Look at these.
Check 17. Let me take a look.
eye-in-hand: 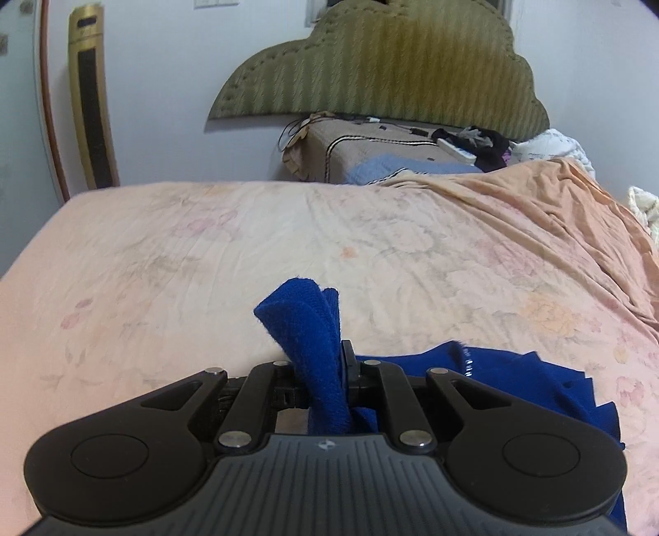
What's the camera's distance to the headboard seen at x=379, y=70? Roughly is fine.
About 44in.
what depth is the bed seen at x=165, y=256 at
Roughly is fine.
About 15in.
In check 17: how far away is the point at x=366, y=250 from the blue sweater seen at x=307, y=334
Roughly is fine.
About 13in.
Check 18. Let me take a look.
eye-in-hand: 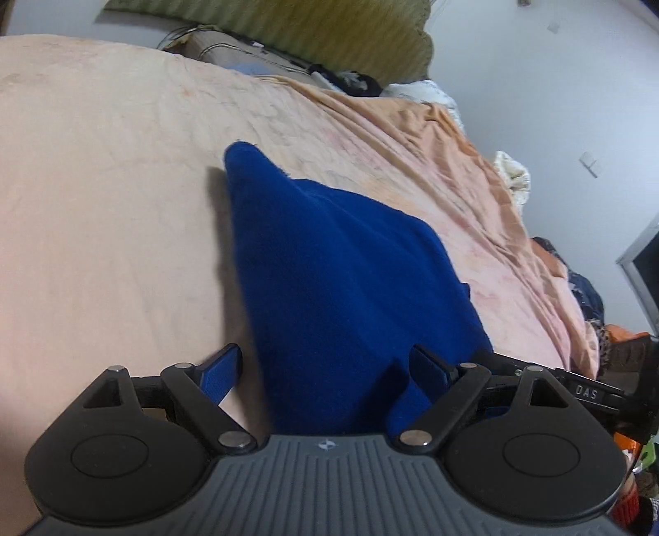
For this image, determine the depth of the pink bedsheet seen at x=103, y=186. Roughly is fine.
About 6in.
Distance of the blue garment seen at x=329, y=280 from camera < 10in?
Yep.
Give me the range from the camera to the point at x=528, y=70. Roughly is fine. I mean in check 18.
About 55in.
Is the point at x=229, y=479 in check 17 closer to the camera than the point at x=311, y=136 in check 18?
Yep.
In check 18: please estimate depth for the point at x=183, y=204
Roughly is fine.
About 8in.
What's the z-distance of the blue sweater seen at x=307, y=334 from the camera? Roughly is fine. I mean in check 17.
About 4in.
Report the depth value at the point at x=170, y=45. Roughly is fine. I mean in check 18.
About 31in.
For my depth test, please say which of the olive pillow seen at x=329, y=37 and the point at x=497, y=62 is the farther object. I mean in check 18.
The point at x=497, y=62.
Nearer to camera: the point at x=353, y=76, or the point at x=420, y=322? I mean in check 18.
The point at x=420, y=322.
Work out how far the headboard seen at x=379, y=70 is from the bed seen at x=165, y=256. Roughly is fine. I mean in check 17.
About 48in.
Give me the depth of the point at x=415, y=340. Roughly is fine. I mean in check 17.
About 12in.
